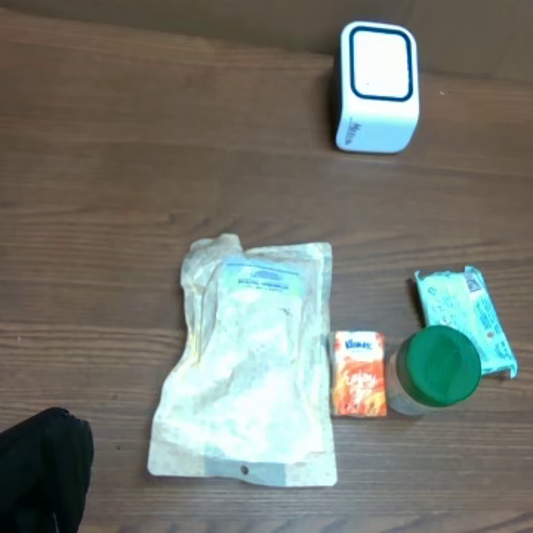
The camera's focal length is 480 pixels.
With x increasing to the right across the image, is the x-coordinate of the pale pouch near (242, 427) greater than that of the packet near (357, 345)?
Answer: no
If the image is turned a quarter turn clockwise, does the packet near (357, 345) end up lower or higher than the pale pouch?
Answer: lower
A graduated filter darkens the photo progressively toward its bottom edge. Which of the packet near (357, 345) or the pale pouch gets darkened more?
Answer: the pale pouch
